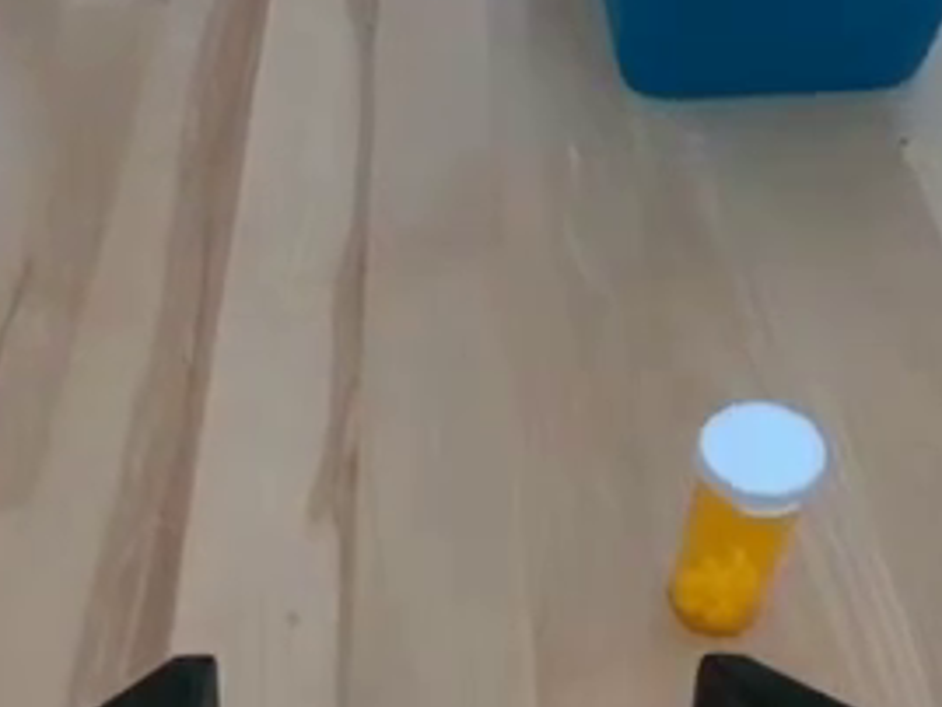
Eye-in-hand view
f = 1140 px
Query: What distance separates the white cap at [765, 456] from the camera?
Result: 240 millimeters
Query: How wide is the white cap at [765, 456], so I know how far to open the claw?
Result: 26 millimeters
